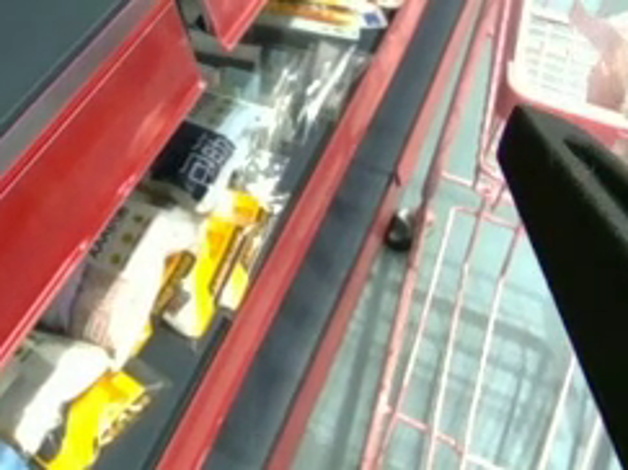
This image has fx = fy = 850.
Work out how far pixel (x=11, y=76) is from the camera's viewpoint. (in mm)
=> 240 millimetres
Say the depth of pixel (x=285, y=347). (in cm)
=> 117.1 centimetres
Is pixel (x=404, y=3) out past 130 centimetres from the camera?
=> No
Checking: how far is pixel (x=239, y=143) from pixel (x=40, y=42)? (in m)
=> 0.475 metres
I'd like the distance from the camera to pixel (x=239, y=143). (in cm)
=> 72.9 centimetres
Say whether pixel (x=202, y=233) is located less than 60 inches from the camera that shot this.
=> Yes
